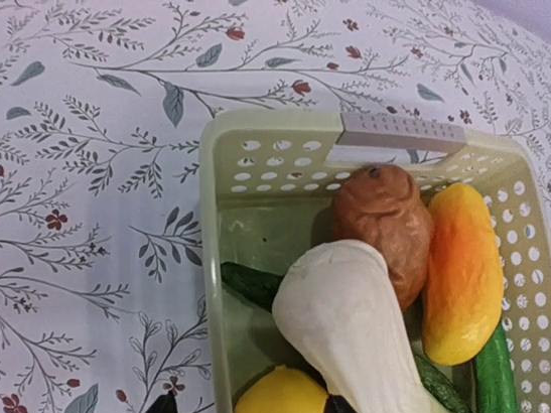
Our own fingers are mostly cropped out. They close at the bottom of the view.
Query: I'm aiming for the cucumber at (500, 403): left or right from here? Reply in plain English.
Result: To center on the cucumber at (500, 403), the arm must translate right.
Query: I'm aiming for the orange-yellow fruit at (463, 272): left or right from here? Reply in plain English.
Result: To center on the orange-yellow fruit at (463, 272), the arm must translate right.
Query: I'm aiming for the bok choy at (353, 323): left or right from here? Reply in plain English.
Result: To center on the bok choy at (353, 323), the arm must translate right.
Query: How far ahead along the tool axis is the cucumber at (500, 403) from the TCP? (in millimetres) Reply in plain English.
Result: The axial distance from the jaws to the cucumber at (500, 403) is 42 millimetres.
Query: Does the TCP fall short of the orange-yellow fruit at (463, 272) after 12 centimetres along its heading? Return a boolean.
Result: false
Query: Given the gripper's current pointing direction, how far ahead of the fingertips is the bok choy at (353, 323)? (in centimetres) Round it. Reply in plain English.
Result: The along-axis distance from the fingertips to the bok choy at (353, 323) works out to 4 centimetres.
